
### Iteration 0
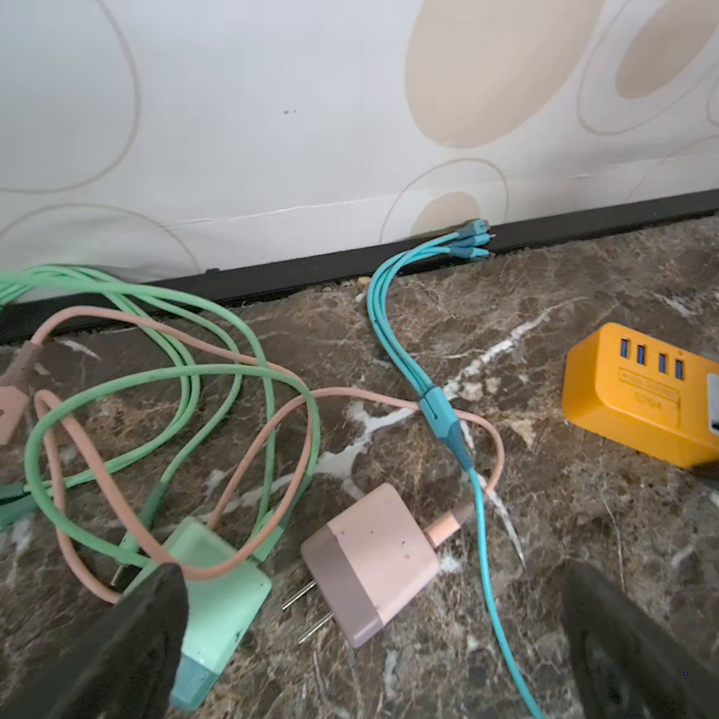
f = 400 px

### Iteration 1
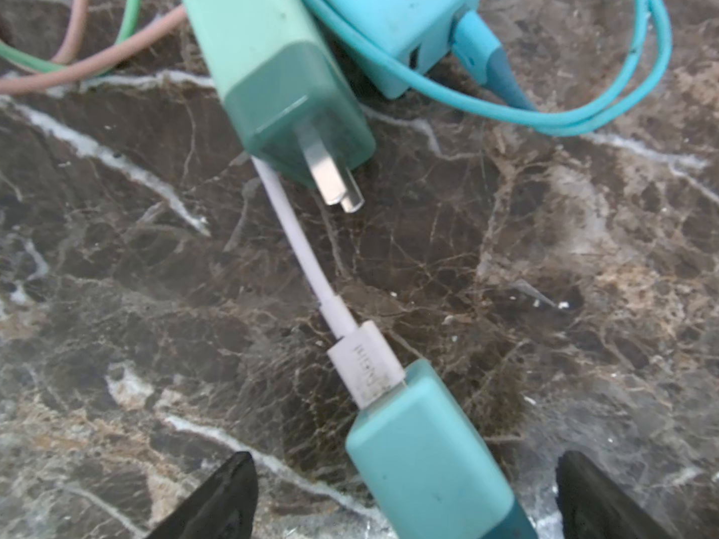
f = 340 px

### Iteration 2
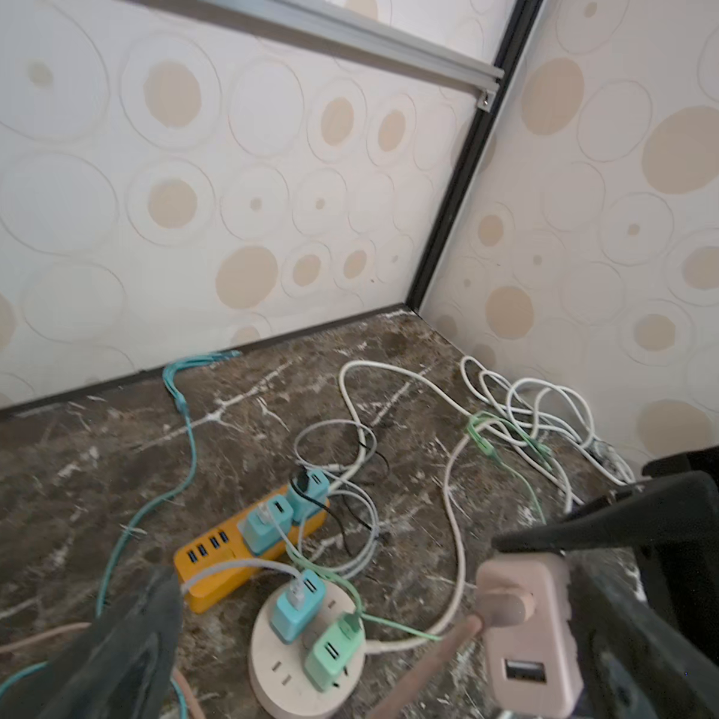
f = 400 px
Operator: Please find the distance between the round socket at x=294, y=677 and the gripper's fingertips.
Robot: 31.3 centimetres
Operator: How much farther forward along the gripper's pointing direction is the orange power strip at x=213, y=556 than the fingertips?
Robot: 20.3 centimetres
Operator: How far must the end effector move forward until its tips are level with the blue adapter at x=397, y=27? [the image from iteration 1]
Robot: 5.4 centimetres
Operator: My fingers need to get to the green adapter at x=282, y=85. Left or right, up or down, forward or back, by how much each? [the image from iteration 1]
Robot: 2.7 centimetres to the left, then 9.1 centimetres up, then 2.6 centimetres forward
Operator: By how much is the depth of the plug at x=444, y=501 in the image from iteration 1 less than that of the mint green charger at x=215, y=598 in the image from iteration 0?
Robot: 6.8 centimetres
